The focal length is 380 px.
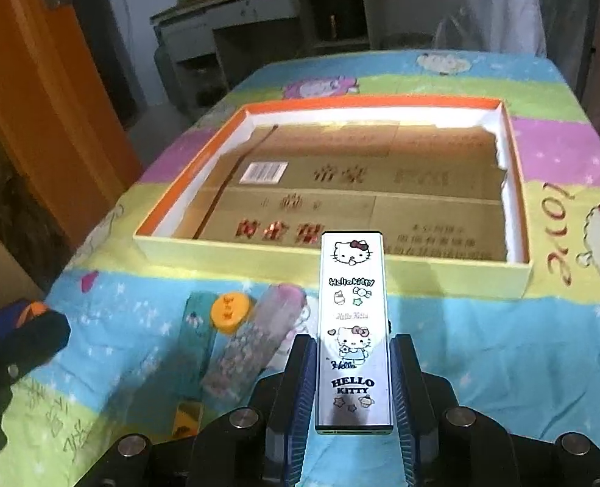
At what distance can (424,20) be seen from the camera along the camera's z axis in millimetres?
1760

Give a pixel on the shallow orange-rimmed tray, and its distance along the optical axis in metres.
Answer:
[423, 275], 0.214 metres

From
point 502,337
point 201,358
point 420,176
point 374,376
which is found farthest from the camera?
point 420,176

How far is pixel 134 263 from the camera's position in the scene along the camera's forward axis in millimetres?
326

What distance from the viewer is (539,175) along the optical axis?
28.0 centimetres

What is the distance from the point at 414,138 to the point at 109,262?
32.6 cm

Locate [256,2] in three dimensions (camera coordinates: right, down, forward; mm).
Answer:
(-252, -1154, 1539)

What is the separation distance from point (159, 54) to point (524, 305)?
8.260ft

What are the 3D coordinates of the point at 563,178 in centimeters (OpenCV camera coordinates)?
(23.1, -6.0, 27.0)

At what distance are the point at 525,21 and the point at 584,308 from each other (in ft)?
4.559

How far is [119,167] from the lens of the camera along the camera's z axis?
0.425 m

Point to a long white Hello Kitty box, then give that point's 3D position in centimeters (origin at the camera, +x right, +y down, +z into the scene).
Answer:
(354, 331), at (1.8, 3.0, 12.7)

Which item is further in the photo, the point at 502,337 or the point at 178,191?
the point at 178,191

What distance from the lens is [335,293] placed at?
13.7cm

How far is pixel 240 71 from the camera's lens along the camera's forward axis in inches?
77.46

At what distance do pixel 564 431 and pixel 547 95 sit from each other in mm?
426

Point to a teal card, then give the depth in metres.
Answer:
(195, 337), 0.242 metres

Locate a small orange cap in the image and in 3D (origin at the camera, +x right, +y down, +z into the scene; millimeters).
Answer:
[229, 310], at (-48, 44, 248)

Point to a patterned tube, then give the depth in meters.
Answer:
(256, 343), 0.216 meters

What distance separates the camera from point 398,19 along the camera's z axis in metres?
1.804

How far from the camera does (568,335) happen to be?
0.177m

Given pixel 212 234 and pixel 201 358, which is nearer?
pixel 201 358
